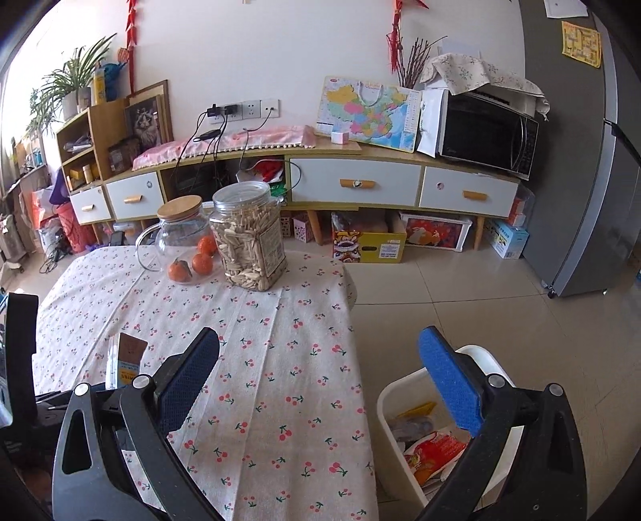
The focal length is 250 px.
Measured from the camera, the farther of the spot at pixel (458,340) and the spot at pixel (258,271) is the spot at pixel (458,340).
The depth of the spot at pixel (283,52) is 77.9 cm.
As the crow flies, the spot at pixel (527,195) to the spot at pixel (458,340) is 80.9 cm.
